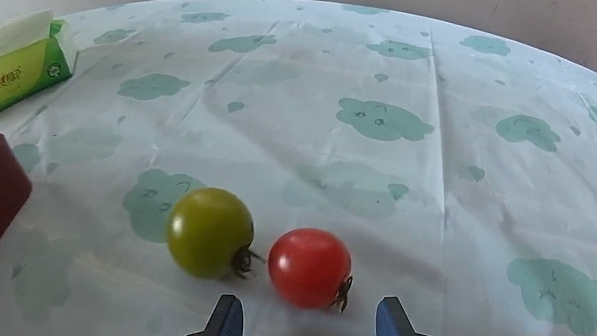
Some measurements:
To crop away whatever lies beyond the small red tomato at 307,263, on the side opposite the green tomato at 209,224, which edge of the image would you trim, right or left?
right
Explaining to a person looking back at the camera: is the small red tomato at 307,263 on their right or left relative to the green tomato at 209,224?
left
